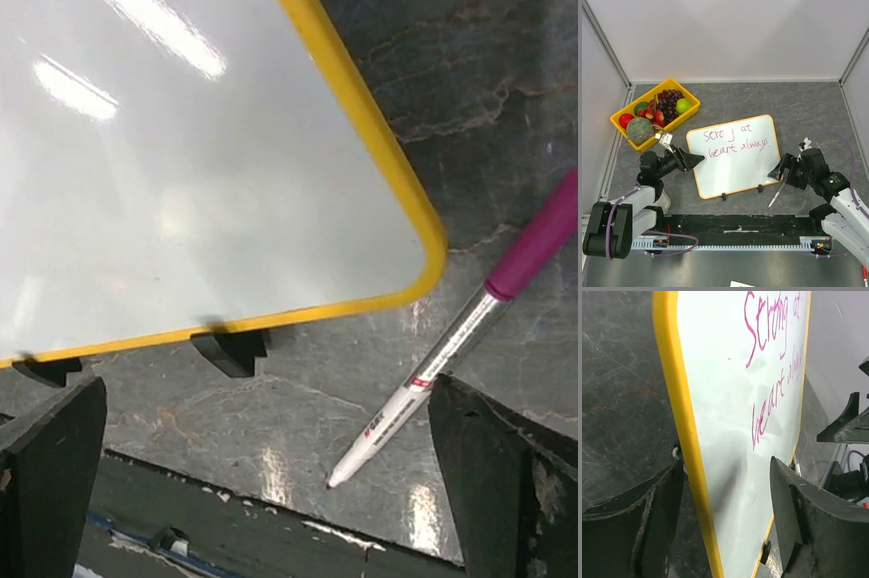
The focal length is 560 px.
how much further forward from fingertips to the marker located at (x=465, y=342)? 4.0 centimeters.
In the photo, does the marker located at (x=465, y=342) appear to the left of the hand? No.
